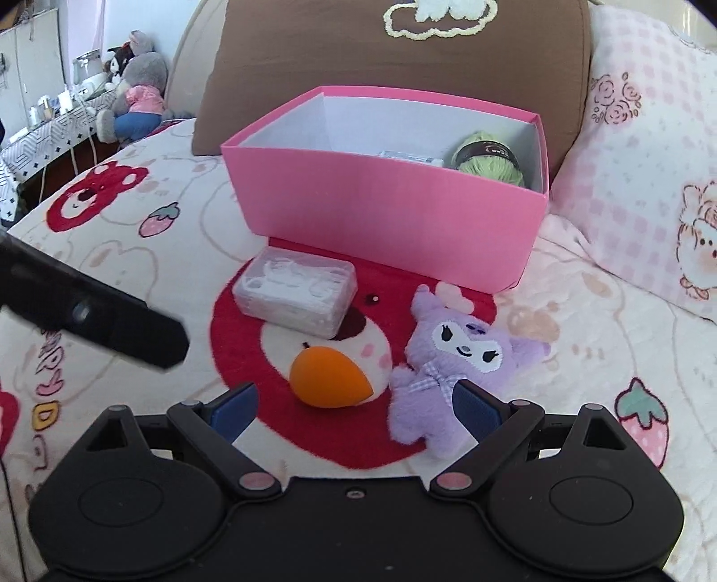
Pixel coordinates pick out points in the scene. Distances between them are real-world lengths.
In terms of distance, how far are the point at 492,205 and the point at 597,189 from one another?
6.87 inches

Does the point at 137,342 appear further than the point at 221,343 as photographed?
No

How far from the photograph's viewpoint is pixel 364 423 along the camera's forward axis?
209mm

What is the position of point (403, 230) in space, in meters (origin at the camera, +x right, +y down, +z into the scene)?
(0.040, -0.065, 0.265)

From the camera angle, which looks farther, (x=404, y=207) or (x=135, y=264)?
(x=135, y=264)

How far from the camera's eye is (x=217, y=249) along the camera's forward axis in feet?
1.12

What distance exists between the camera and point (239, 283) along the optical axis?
265mm

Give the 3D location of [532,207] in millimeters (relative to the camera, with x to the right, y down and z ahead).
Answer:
(121, -69, 196)

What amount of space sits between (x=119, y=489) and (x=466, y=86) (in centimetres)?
44.4

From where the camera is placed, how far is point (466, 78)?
1.017ft

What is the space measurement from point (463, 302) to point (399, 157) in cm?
22.4

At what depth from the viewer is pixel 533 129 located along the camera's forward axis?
0.991ft

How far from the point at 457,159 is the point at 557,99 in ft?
0.52

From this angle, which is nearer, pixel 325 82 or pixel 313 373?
pixel 313 373

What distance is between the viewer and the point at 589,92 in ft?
0.87

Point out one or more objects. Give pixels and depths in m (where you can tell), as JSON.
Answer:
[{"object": "white packet", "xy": [407, 156]}, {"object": "green yarn ball", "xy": [490, 164], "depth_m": 0.283}, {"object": "blanket", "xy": [134, 269], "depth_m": 0.327}]

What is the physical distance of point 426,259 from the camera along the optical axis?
0.28 metres

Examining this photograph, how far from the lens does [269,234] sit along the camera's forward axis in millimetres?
343
